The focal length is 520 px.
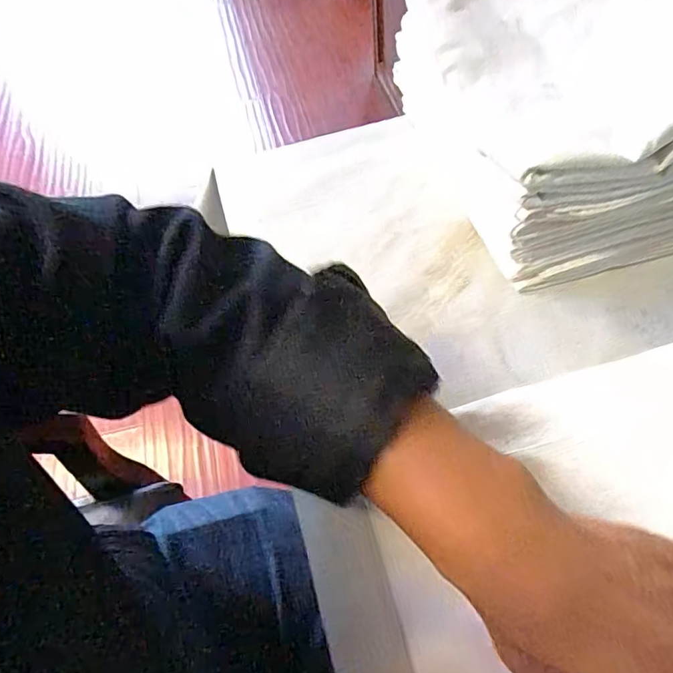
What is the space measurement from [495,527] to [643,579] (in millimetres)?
68

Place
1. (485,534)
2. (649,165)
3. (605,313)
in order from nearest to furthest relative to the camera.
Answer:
(485,534) → (649,165) → (605,313)

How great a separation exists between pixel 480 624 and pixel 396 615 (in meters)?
0.046

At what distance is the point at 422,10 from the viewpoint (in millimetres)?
433

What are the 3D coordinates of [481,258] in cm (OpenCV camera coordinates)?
(11.4, -6.2, 40.6)

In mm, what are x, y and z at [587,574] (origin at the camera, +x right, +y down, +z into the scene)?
(102, 97, 201)

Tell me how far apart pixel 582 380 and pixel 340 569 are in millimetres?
203

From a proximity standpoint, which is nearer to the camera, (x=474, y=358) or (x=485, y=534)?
(x=485, y=534)

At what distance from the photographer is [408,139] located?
47.5cm

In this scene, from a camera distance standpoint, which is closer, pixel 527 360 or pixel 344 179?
pixel 527 360

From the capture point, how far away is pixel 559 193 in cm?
33.2

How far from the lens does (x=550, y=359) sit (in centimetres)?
35.6

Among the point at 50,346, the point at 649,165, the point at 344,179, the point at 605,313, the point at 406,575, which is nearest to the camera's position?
the point at 50,346

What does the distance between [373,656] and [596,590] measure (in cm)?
14.1

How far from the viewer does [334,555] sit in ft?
1.043

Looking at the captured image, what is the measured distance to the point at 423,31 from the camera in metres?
0.440

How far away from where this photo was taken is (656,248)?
395 millimetres

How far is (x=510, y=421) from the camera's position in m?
0.331

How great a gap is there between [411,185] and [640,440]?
0.273 m

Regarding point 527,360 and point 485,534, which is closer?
point 485,534

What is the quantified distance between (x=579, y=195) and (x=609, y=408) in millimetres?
143

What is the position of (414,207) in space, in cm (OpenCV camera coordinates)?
(6.8, -11.1, 44.9)

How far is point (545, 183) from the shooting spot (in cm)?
32.4
